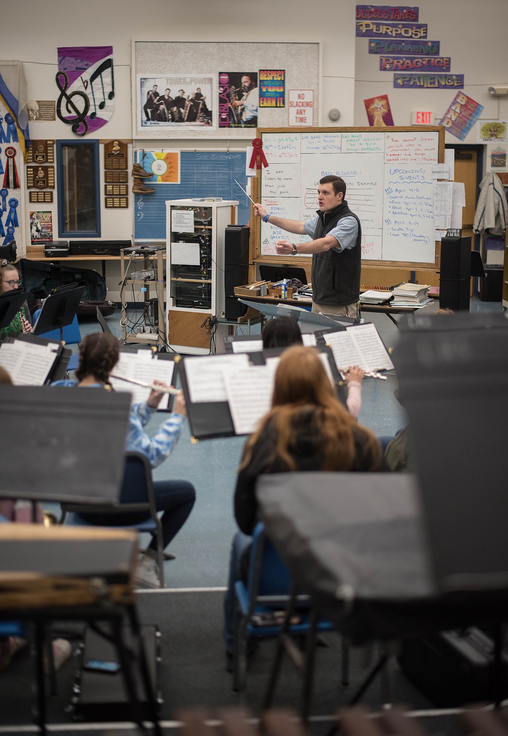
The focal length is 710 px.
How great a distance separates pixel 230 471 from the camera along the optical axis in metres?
4.59

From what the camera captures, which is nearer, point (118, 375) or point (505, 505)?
point (505, 505)

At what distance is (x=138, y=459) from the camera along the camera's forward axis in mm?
2672

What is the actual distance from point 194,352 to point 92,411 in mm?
5399

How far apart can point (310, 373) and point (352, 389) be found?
1.03 meters

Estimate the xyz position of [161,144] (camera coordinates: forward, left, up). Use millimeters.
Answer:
(9164, 1190, 2882)

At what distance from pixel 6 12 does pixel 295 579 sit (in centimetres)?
935

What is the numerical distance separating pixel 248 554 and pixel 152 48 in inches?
319

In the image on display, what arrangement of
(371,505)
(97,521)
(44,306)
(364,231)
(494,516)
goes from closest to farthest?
(494,516), (371,505), (97,521), (44,306), (364,231)

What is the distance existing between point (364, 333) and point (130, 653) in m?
2.41

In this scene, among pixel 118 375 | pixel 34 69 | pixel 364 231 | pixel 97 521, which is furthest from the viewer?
pixel 34 69

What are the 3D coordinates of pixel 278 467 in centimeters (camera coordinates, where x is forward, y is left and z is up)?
(219, -8, -31)

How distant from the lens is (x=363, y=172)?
22.2 ft

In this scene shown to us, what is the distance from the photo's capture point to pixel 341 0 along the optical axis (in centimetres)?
884

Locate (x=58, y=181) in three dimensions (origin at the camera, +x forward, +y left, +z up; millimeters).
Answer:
(9375, 2582, 2462)

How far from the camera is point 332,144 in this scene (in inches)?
269

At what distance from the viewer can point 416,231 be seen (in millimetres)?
6551

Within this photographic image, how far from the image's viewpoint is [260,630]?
7.20 ft

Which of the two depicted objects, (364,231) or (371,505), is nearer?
(371,505)

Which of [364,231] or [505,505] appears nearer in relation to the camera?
[505,505]

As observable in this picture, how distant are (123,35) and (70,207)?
7.39ft

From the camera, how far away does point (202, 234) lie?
7.24 metres

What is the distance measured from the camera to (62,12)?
29.1 ft
